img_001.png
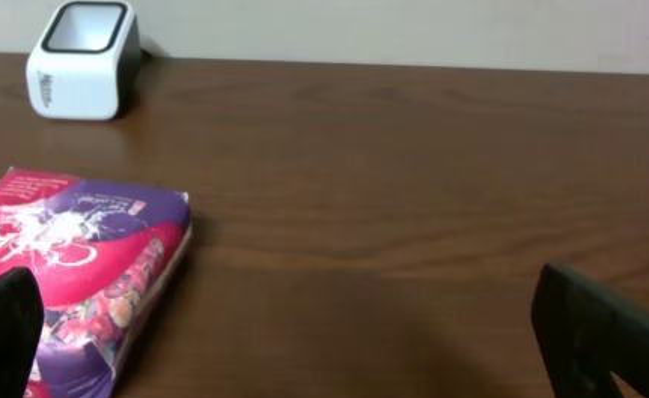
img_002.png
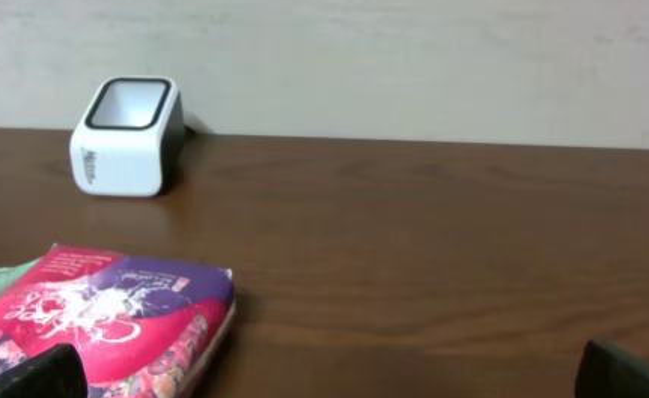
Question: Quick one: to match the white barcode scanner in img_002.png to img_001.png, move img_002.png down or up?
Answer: up

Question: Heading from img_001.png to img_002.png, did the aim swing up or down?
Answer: up

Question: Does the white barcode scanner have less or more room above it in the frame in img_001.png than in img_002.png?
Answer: less

